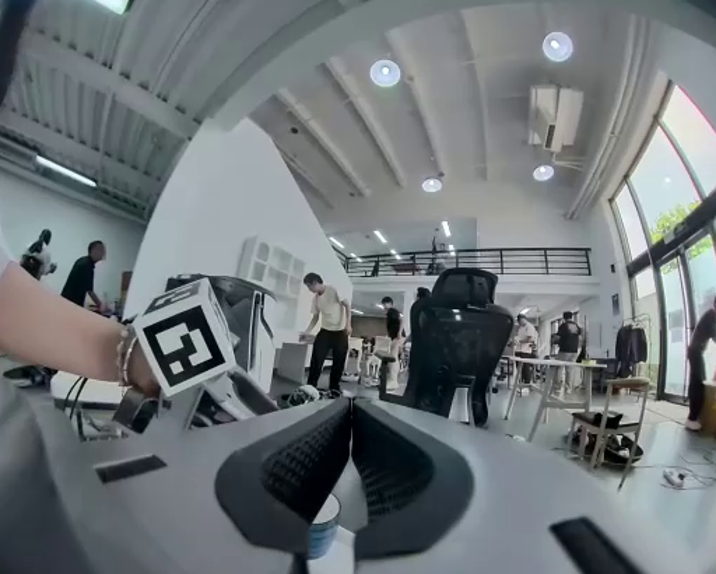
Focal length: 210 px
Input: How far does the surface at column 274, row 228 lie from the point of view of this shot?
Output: The depth is 9.3 ft.
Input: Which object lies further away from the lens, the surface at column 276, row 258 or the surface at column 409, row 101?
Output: The surface at column 409, row 101 is more distant.
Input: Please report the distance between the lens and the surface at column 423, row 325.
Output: It's 2.8 ft away.
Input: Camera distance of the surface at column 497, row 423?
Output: I'd say 6.2 ft.
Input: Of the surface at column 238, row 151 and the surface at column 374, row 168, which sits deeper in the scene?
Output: Looks like the surface at column 374, row 168.
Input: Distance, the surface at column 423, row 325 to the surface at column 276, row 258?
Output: Close to 8.2 ft.
